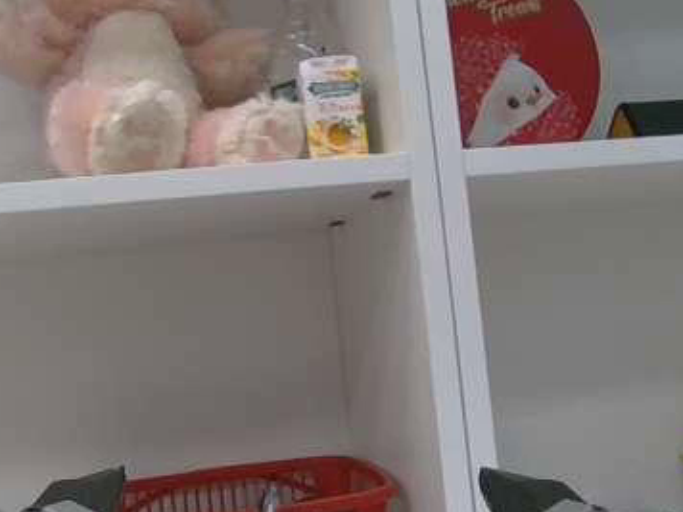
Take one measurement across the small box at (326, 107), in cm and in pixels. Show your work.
Physical size ≈ 4.0 cm
Edge pixels: (303, 110), (361, 104)
Apparent size = sqrt((361 - 303)^2 + (110 - 104)^2) = 58 px
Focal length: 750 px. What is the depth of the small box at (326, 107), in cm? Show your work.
Distance = focal length * physical size / apparent size = 750 * 4.0 / 58 = 51.7 cm
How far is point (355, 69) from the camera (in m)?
0.52
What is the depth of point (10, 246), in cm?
57.8
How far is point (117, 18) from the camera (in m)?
0.57
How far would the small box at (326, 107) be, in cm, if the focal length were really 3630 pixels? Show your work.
Distance = focal length * physical size / apparent size = 3630 * 4.0 / 58 = 250.3 cm
